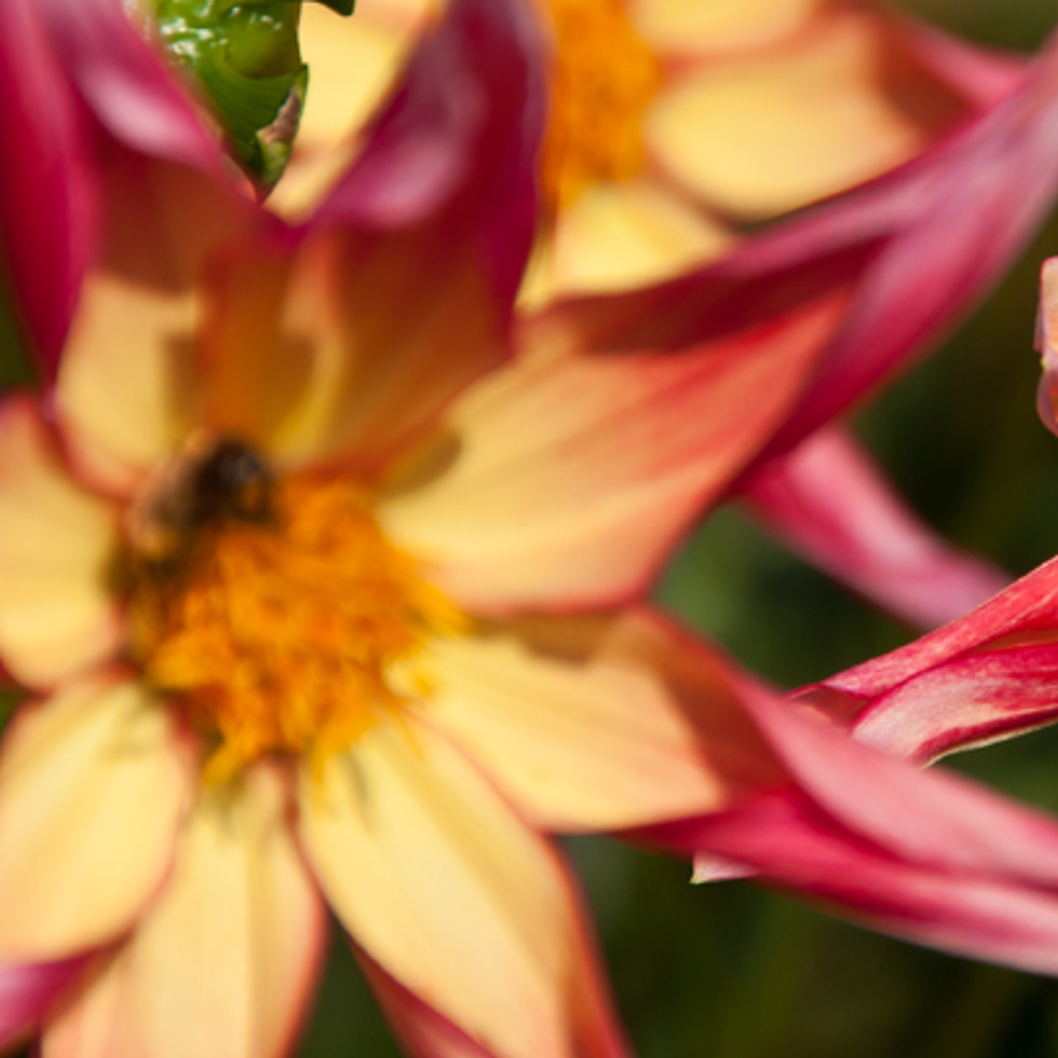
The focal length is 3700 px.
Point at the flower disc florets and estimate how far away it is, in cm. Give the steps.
Position in the image: (272, 605)
Edges: (152, 486), (381, 715)
Span in pixels = √((381 - 152)² + (715 - 486)²) = 324 px
Actual span ≈ 2.2 cm
Depth = focal length × actual span / span in pixels = 3700 × 2.2 / 324 = 25.1 cm
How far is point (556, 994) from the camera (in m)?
0.252
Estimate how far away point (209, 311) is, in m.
0.248
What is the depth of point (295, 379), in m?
0.257
